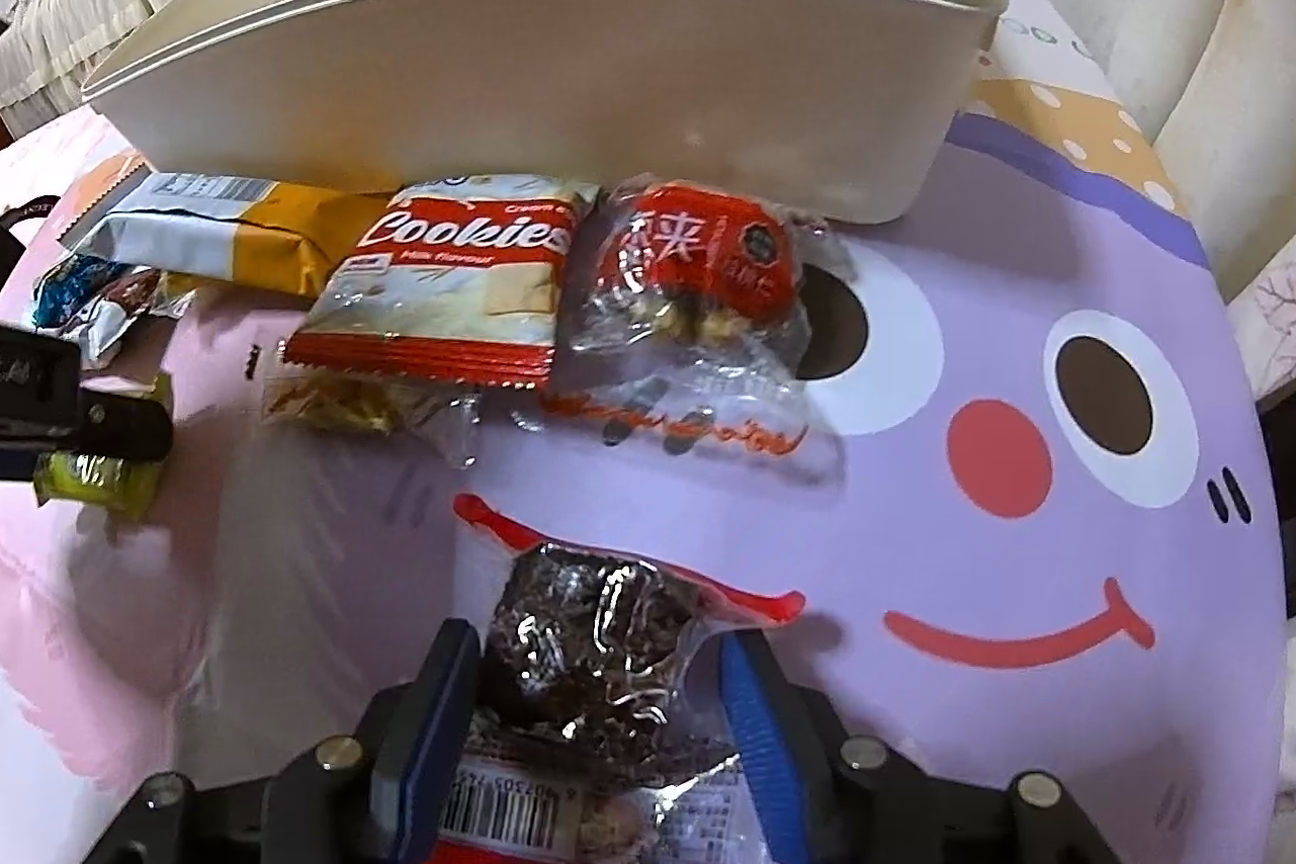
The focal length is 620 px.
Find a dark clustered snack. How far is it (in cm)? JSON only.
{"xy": [588, 645], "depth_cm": 11.0}
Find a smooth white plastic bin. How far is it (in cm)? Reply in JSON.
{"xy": [785, 80], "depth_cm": 12.2}
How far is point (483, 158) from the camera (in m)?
0.171
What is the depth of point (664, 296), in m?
0.138
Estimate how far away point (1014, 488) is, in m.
0.132
